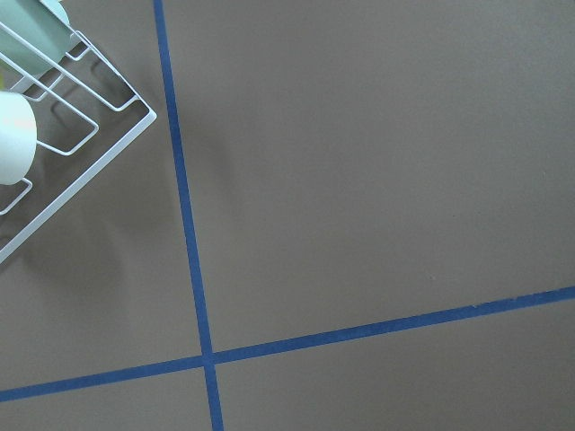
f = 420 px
Are the camera and pixel [522, 413] more than 6 inches apart? Return a boolean.

True

Is pixel [59, 374] more in the foreground than pixel [526, 413]? Return a boolean.

False

Is pixel [307, 344] out past 9.4 inches from the camera? Return a boolean.

True

Depth to pixel [100, 175], please.

Around 16.3 inches.

please estimate depth for pixel [462, 407]

Around 13.3 inches.

how far pixel [51, 416] from pixel [307, 344]

Around 9.6 inches.

